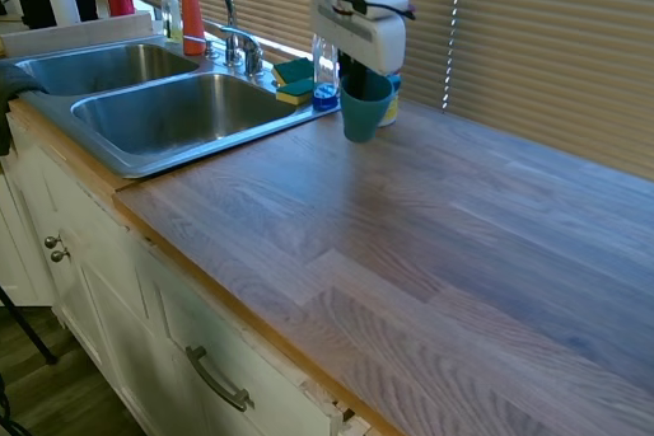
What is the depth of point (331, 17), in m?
0.76
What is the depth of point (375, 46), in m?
0.68
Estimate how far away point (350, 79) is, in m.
0.78
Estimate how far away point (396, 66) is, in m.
0.69
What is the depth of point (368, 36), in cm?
69.3
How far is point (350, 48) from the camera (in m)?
0.74
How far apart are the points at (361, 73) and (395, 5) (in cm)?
13.8
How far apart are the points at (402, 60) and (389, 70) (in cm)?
2.3
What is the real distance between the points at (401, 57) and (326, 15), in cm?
15.6
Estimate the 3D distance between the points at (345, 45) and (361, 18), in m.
0.08
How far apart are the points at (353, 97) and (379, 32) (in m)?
0.16
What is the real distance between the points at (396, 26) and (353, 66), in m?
0.12
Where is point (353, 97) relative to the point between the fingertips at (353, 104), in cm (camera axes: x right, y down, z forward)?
-0.1, -0.7, -2.6
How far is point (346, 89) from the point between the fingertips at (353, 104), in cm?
3.2
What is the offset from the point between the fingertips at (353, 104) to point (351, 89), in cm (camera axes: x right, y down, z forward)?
-0.3, -1.8, -3.5
